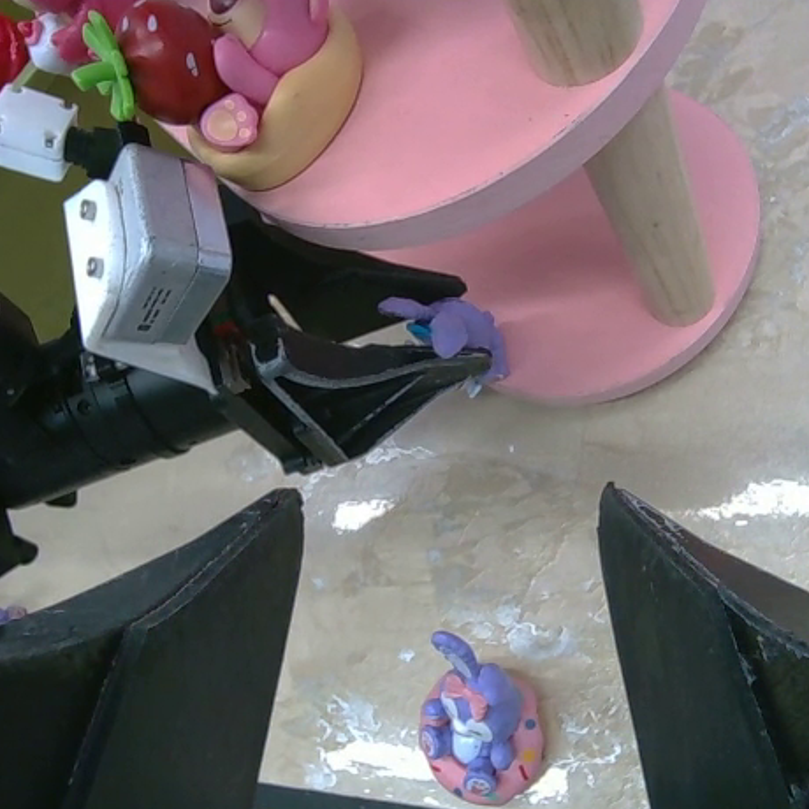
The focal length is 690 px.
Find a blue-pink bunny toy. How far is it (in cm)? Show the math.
Location: (479, 728)
Edge pixels: (423, 712), (543, 728)
Size in the image = √((543 − 423)² + (728 − 712)²) = 121 px
Real size ≈ 5.5 cm
Depth = focal length × real size ÷ size in the image = 690 × 5.5 ÷ 121 = 31.4 cm
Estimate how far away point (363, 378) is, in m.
0.26
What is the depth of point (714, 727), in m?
0.08
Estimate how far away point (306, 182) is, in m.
0.21
